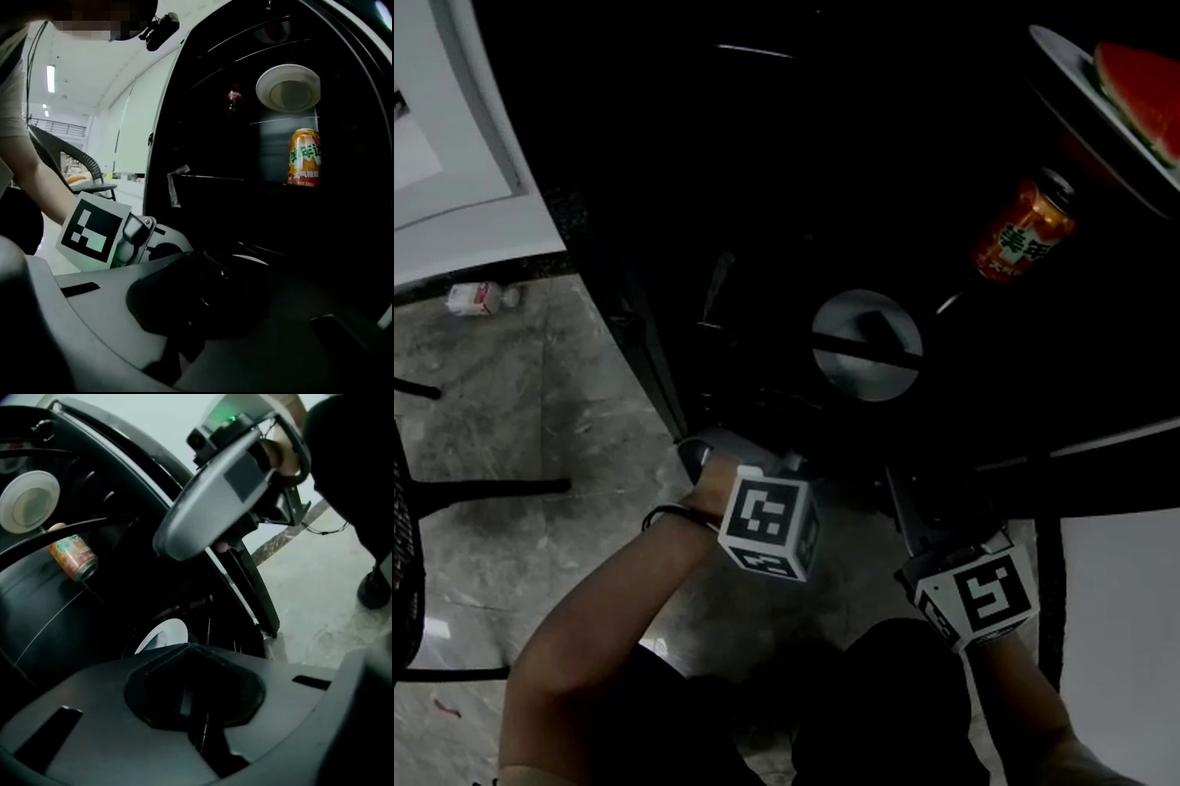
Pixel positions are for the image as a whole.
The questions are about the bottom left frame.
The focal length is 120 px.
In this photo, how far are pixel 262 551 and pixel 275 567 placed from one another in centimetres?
13.2

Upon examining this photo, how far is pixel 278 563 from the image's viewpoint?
506 mm

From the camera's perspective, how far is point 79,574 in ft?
0.449

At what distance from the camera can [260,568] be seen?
56.8 centimetres

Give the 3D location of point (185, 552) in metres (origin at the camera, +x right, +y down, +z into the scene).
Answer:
(-0.006, -0.021, 0.062)

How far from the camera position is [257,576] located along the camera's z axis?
8.97 inches

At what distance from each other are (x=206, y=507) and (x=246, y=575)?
7.31 inches

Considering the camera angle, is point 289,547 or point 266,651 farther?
point 289,547

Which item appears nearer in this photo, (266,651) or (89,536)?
(89,536)

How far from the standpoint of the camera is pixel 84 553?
0.138 m

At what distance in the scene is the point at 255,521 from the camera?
11.8 cm

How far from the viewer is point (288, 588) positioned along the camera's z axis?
1.271ft

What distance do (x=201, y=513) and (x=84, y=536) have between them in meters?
0.259

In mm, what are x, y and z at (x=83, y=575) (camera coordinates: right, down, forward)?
(-195, -25, 149)

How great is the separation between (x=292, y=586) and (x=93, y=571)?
604 millimetres

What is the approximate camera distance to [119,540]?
0.575 feet
